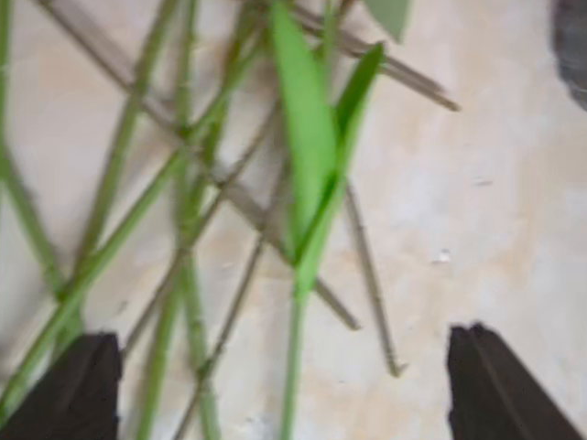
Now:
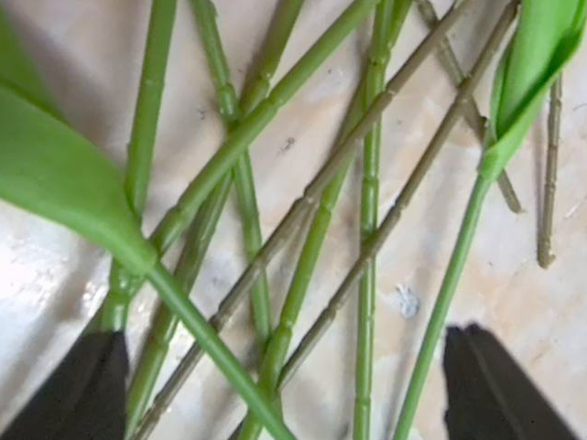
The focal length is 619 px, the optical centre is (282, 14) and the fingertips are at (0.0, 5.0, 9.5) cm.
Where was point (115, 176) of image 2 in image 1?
out of view
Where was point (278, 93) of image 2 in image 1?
[97, 261]
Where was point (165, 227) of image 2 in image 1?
[6, 394]
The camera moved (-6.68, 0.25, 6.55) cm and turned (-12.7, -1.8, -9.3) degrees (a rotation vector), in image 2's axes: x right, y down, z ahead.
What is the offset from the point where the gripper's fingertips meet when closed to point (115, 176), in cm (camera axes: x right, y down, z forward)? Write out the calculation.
In image 1: out of view, so can't triangulate
Depth by eye ≈ 13.5 cm
Right of the camera ≈ -3.6 cm
Down from the camera ≈ 3.3 cm
Offset = (right, down, depth) − fingertips = (-3.6, 3.3, 13.5) − (0.0, 5.0, 9.5) = (-3.6, -1.7, 4.0) cm
Between the fingers? no
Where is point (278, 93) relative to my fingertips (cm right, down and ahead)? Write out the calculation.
In image 1: (97, 261)
Lens distortion: small
Without the rotation = (97, 261) rotated by (12.7, 1.8, 9.3) degrees = (103, 83)
Disparity in x = 103 − 278 = -175 px
Pixels from centre = 103 − 282 = -179 px
Depth = (focal length × move right − pixels from centre × move ahead) ÷ disparity = (619 × (-6.68) − (-179) × 6.55) ÷ (-175) = (-4134.92 − (-1172.45)) ÷ (-175) = -2962.47 ÷ (-175) = 16.9 cm
Right of the camera ≈ -0.1 cm
Down from the camera ≈ 2.0 cm
Offset = (right, down, depth) − fingertips = (-0.1, 2.0, 16.9) − (0.0, 5.0, 9.5) = (-0.1, -3.0, 7.4) cm
Between the fingers? no
